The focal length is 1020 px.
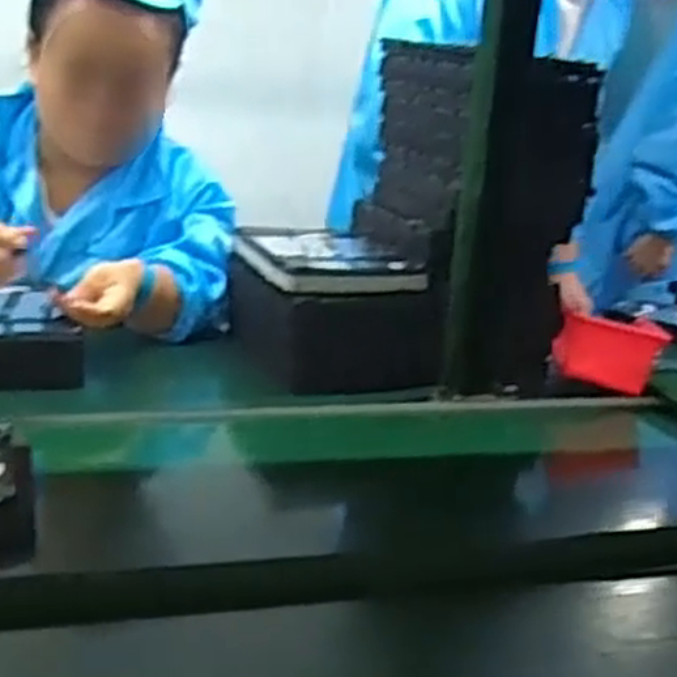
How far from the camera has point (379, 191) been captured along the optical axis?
126.6 cm

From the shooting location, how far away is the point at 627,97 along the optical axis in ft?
6.911

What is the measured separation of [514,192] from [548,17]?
0.552 m

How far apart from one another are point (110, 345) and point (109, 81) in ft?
1.002

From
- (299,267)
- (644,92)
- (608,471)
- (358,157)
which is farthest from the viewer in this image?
(644,92)

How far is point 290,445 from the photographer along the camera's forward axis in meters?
1.136

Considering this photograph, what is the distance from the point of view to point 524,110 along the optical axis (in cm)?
103.3

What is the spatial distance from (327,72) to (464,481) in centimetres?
148.3

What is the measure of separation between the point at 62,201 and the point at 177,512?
45.0 cm

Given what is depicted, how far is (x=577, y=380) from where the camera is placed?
1.131 meters

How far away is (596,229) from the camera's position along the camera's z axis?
87.02 inches

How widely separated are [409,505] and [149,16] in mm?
619

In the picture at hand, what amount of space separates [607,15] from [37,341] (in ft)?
3.582

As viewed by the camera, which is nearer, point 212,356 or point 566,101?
point 566,101

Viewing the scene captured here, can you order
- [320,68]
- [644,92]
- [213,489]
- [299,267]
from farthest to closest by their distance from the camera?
[320,68] > [644,92] > [213,489] > [299,267]

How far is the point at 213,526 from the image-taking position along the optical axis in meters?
1.396

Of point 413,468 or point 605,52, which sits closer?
point 413,468

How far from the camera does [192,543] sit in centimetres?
140.2

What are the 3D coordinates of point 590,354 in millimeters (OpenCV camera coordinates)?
(277, 18, 1127)

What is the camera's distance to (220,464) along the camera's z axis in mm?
1366

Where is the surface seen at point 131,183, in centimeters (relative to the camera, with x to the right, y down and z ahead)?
(-24.8, -18.5, 122.4)

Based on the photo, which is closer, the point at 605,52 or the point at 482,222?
the point at 482,222

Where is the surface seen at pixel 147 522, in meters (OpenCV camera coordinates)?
(-0.263, 0.252, 1.382)
